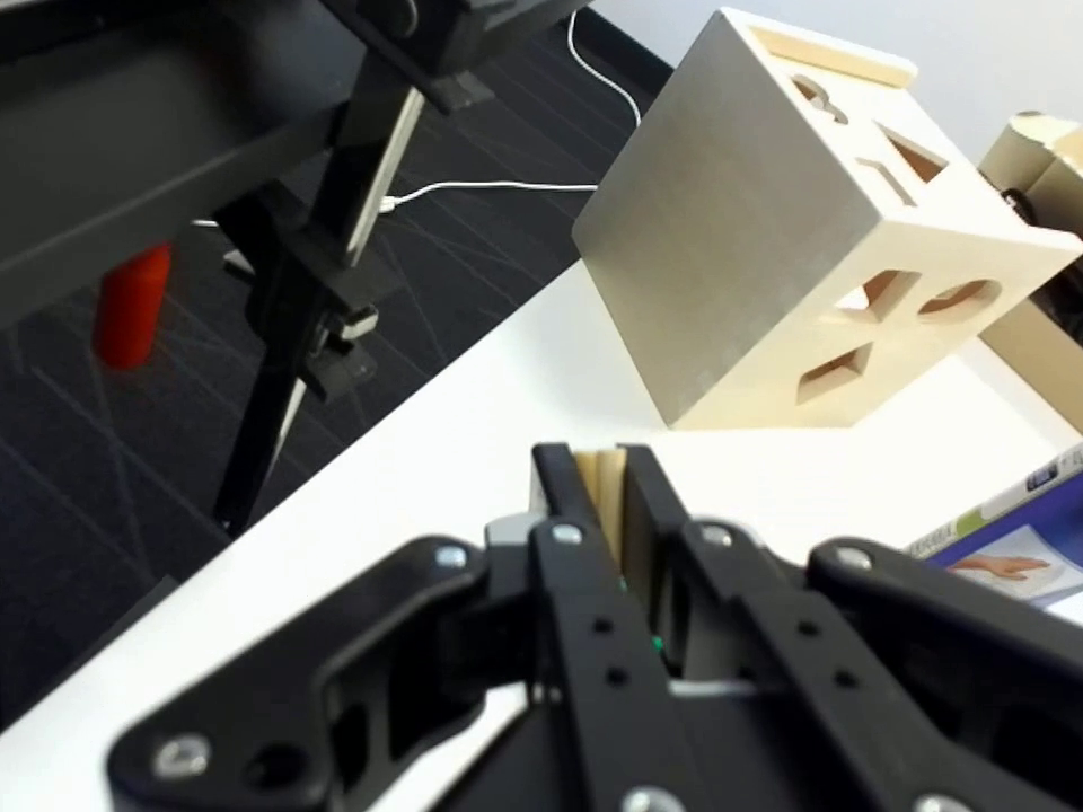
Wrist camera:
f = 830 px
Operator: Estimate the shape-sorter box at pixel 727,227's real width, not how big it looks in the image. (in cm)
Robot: The shape-sorter box at pixel 727,227: about 20.8cm.
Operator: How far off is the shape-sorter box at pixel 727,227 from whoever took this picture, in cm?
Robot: That's 37.8cm.
